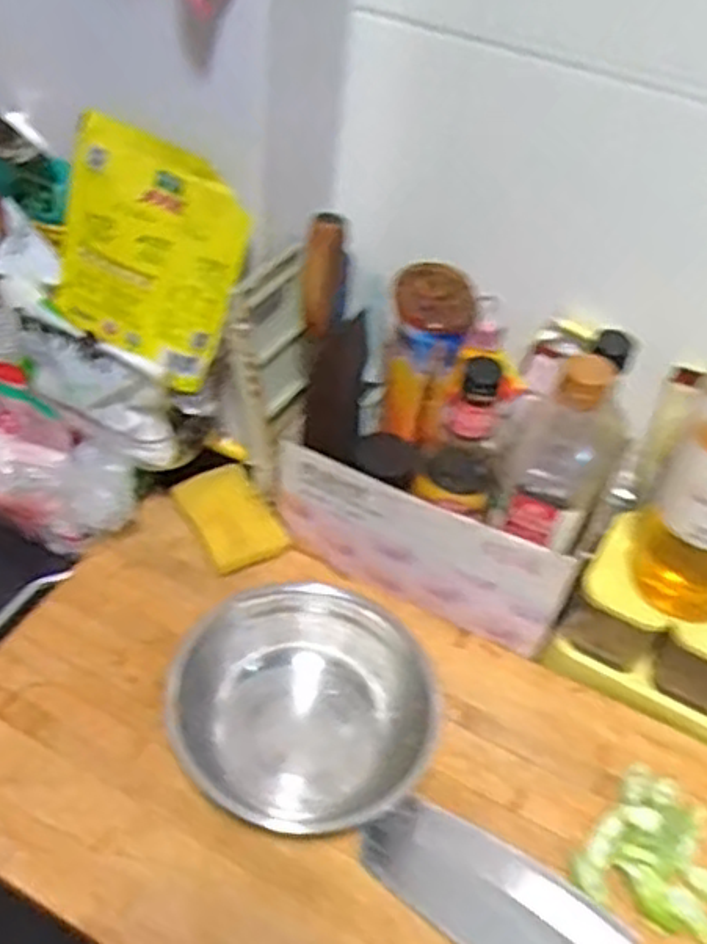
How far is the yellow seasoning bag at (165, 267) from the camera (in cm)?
67.2
